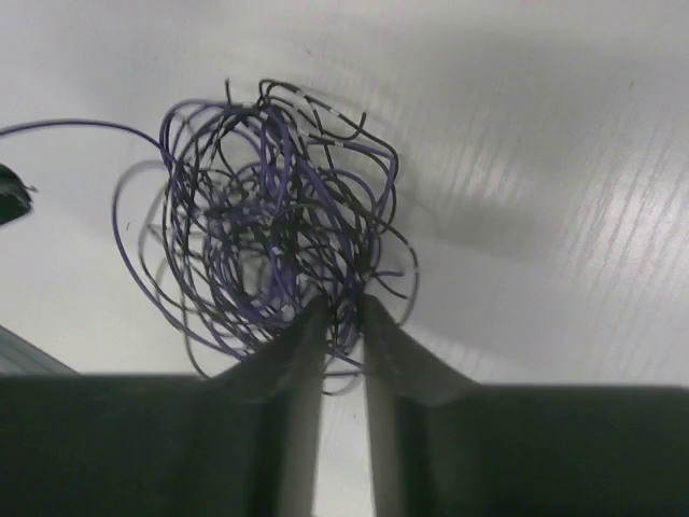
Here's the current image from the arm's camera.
Pixel (108, 23) — depth? A rough figure will do. Answer in a sentence. Pixel (108, 23) is at a depth of 22 centimetres.
Pixel (268, 239) — depth? A rough figure will do. Answer in a sentence. Pixel (268, 239) is at a depth of 18 centimetres.
Pixel (261, 281) — depth? A rough figure will do. Answer in a sentence. Pixel (261, 281) is at a depth of 20 centimetres.
Pixel (618, 150) — depth? A rough figure will do. Answer in a sentence. Pixel (618, 150) is at a depth of 15 centimetres.
Pixel (123, 82) — depth? A rough figure will do. Answer in a sentence. Pixel (123, 82) is at a depth of 23 centimetres.
Pixel (6, 240) — depth? A rough figure will do. Answer in a sentence. Pixel (6, 240) is at a depth of 29 centimetres.
How far off is pixel (108, 23) from pixel (261, 281)? A rough figure will do. Tell me briefly. Straight-line distance, pixel (261, 281) to pixel (108, 23): 16 centimetres.
